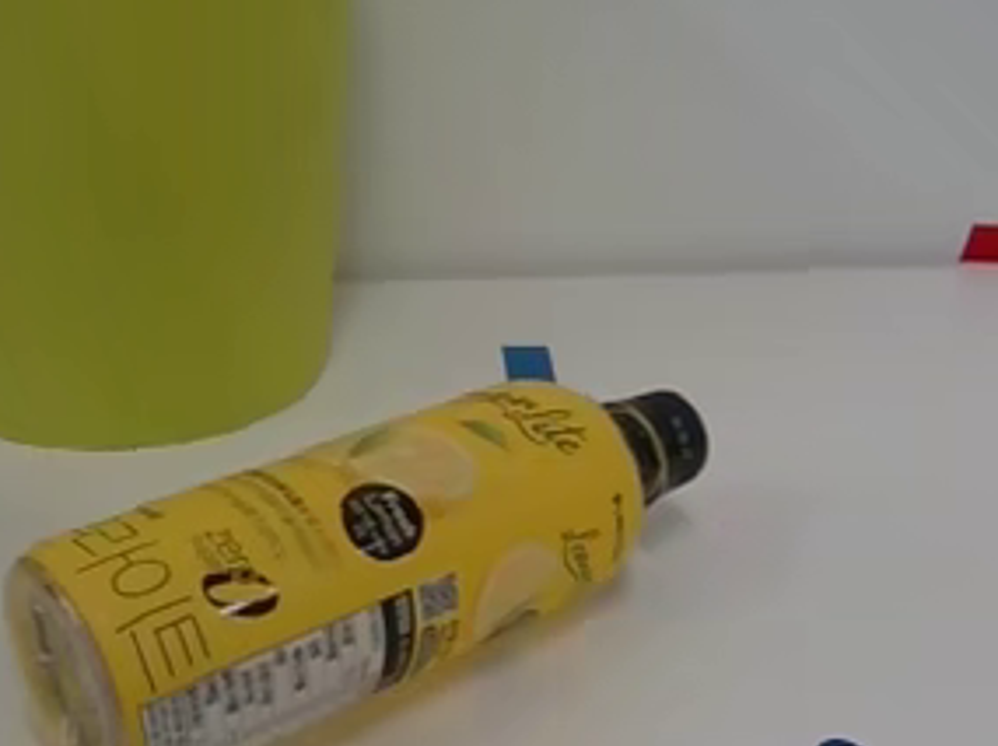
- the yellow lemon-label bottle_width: 6 centimetres.
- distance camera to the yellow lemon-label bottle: 29 centimetres.
